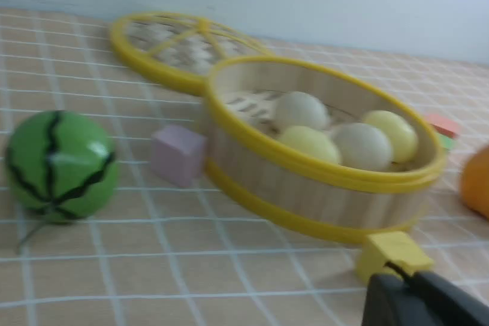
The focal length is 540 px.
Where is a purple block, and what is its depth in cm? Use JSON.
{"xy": [177, 158], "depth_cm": 43.7}
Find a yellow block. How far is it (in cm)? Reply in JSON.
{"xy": [388, 247], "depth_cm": 38.8}
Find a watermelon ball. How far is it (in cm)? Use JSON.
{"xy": [60, 149], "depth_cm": 33.7}
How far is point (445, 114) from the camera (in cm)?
76.0
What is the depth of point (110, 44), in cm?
67.9
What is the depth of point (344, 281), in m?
0.396
